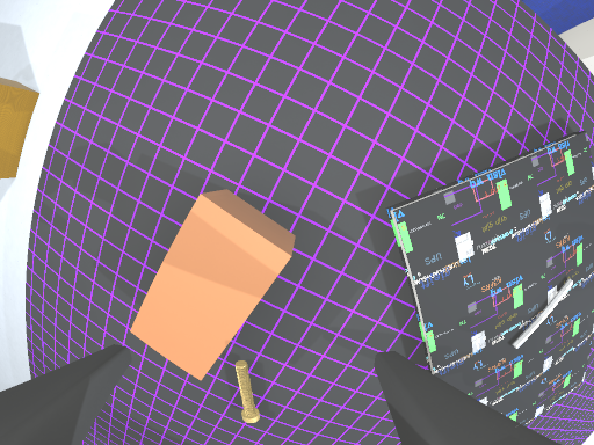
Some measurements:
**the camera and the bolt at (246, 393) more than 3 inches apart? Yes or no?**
yes

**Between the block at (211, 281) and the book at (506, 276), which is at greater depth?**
It would be the book.

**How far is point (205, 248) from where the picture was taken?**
Estimated at 4.5 inches.

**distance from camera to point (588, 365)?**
Its depth is about 6.5 inches.

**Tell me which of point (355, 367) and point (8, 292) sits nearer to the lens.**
I'd say point (355, 367).

